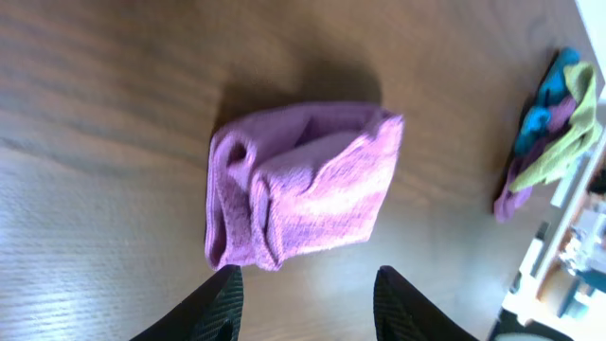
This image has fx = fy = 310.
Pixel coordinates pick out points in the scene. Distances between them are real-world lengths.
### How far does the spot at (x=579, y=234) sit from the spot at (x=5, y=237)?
57.3 inches

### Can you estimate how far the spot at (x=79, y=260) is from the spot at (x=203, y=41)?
5.6 inches

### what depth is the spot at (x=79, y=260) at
6.7 inches

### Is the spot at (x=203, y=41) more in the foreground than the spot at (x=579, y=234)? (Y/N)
Y

